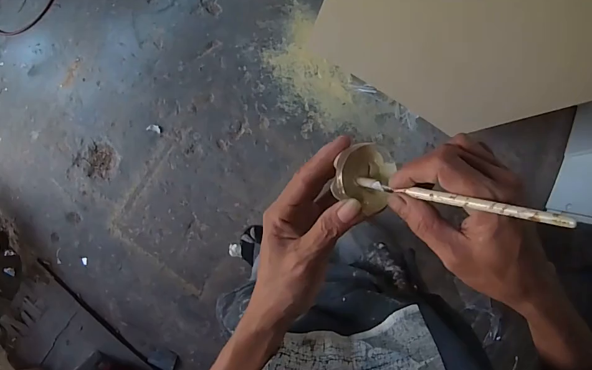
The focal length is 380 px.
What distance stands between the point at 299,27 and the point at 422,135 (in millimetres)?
636

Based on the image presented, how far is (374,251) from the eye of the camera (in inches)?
22.50

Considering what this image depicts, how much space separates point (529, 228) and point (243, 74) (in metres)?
1.279

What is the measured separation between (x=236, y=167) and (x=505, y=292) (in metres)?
1.197

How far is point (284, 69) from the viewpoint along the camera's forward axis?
4.582 ft

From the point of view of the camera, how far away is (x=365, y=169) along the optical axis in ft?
1.041

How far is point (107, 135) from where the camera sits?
1.317 m

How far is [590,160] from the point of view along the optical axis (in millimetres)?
1313

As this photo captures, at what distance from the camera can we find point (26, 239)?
128.8cm

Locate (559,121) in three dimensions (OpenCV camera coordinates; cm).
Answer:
(134.1, -32.0, 158.3)

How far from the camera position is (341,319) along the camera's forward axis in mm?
414

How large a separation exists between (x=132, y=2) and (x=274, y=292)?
1.474 meters

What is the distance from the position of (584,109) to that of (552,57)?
48.9 cm

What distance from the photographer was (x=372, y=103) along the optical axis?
142.7cm

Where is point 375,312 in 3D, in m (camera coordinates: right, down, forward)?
(0.086, 0.137, 0.392)

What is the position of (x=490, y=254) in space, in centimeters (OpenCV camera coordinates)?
(12.4, 4.4, 21.8)

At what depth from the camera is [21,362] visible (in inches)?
47.81

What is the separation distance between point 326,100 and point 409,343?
3.862 feet
